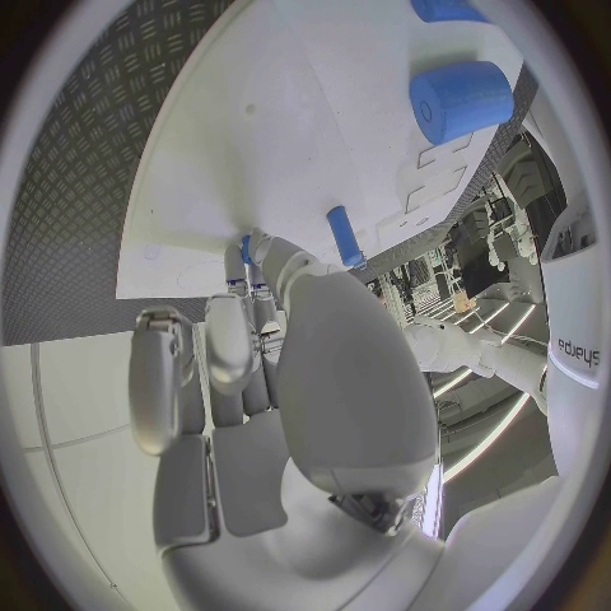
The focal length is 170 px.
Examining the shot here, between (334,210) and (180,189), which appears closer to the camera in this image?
(180,189)

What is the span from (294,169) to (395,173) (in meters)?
0.10

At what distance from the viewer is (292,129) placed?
0.223 ft

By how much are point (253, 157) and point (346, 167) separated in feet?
0.22

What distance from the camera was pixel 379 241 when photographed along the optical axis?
0.26 metres

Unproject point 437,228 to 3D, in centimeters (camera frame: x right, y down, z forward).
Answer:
(33.2, -14.9, 32.1)

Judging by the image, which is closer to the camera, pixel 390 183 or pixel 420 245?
pixel 390 183

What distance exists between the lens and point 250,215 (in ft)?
0.37

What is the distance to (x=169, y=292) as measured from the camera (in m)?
0.16

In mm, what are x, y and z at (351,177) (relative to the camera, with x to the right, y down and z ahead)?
(40, -79, 116)

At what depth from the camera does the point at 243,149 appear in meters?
0.07

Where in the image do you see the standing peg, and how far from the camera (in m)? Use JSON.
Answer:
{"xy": [344, 237], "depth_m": 0.126}

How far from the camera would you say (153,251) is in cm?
9.6

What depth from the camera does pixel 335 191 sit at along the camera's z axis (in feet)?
0.41

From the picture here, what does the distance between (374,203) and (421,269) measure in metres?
2.82

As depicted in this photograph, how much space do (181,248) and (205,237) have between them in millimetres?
22

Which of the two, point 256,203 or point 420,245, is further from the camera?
point 420,245

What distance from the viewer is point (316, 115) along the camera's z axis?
0.214 ft

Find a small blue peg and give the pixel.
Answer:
(246, 248)
